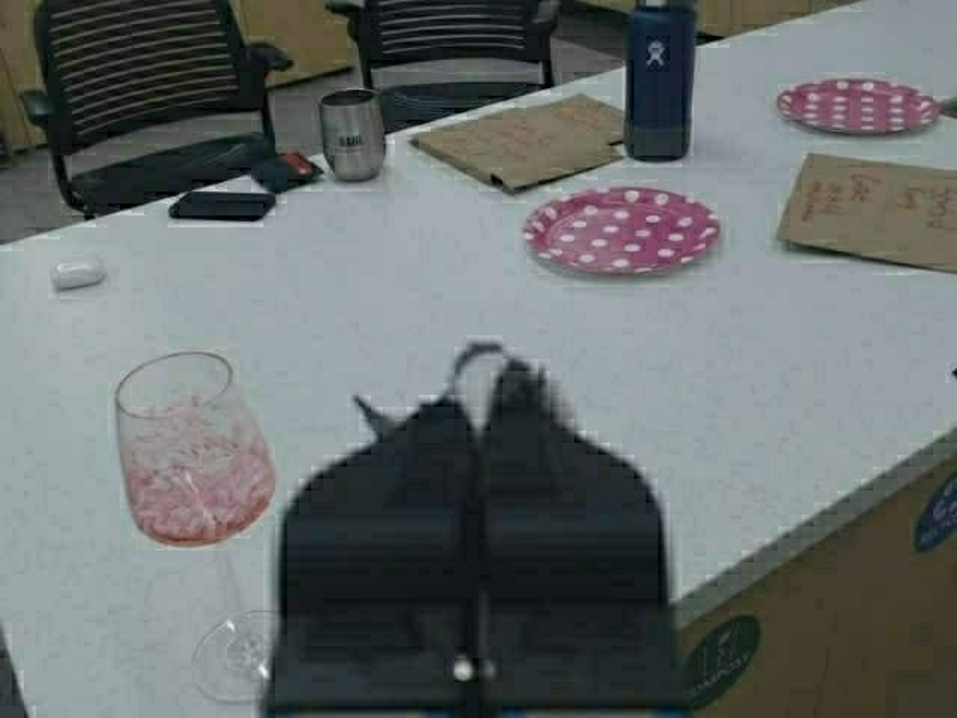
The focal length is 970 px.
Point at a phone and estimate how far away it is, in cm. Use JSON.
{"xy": [220, 207], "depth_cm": 118.9}
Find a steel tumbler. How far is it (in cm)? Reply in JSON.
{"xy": [353, 135], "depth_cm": 119.7}
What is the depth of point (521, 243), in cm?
106.7
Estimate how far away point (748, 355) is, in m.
0.857
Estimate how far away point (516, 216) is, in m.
1.125
